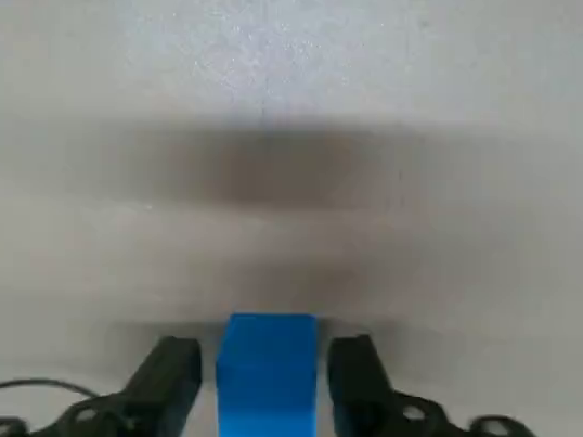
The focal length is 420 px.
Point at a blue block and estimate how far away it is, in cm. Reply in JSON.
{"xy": [267, 356], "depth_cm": 14.6}
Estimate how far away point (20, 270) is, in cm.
16.8
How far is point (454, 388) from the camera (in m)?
0.180
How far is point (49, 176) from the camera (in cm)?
15.7
